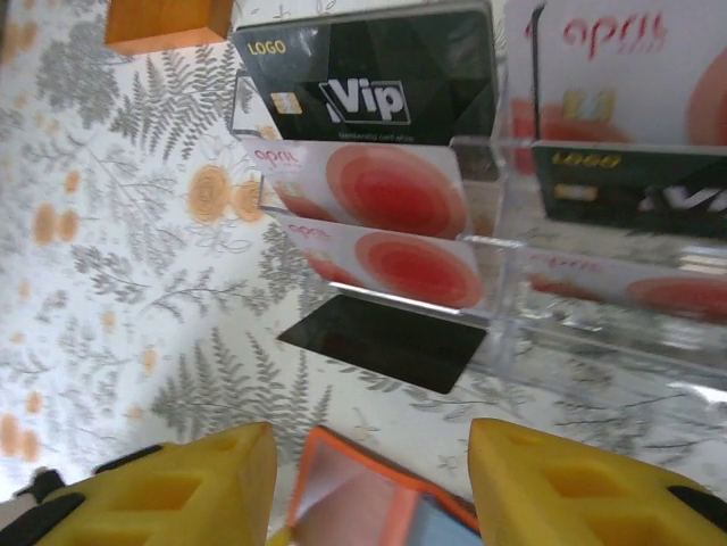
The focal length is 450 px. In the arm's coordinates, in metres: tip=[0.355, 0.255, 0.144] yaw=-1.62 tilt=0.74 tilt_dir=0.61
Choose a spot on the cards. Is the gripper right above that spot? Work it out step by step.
Cards: at (381, 188)
Spot straight below the gripper: (506, 376)
Gap right in the picture ≈ -0.023 m
Gap up in the picture ≈ 0.073 m
Picture right, in the arm's axes = (cos(yaw), sin(yaw)) = (cos(-1.62), sin(-1.62)) = (-0.049, -0.999)
Picture up, in the arm's axes = (-sin(yaw), cos(yaw)) = (0.999, -0.049)
Move = gap right * picture right + gap up * picture up = -0.023 * (-0.049, -0.999) + 0.073 * (0.999, -0.049) = (0.074, 0.019) m
Target = tip + move = (0.355, 0.255) + (0.074, 0.019) = (0.429, 0.274) m
Length of the move = sqrt(0.074^2 + 0.019^2) = 0.076 m
Lined up (within 0.02 m)? 0.076 >= 0.02, so no
